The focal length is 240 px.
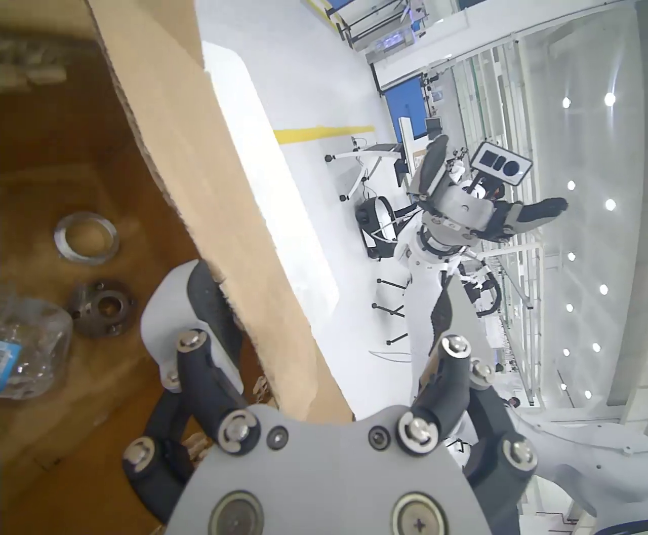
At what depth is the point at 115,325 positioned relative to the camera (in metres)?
0.219

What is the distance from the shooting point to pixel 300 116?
2069 millimetres

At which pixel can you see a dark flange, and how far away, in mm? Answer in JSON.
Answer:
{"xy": [104, 308], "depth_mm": 215}

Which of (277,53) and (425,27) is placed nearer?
(277,53)

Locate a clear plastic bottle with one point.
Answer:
(25, 345)

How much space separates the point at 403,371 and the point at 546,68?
7.660m

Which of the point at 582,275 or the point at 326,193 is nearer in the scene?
the point at 326,193

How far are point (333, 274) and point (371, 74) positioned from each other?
5.317m

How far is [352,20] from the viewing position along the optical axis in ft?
11.937

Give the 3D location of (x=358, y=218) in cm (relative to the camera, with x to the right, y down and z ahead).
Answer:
(31.4, -54.9, 269.7)

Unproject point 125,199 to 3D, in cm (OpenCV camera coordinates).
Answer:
(-20.5, -6.8, 23.2)

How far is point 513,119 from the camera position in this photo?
594.2cm

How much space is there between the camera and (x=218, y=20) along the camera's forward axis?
133.4 centimetres

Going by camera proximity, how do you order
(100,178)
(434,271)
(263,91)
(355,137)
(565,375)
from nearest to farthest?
(100,178), (434,271), (263,91), (355,137), (565,375)

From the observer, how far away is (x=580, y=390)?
5.173 metres

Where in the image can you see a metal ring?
[86, 244]

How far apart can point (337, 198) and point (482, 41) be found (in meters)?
5.298

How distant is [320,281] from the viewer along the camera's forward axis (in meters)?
0.615

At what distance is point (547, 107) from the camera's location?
5.521 m

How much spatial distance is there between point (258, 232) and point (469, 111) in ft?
27.235
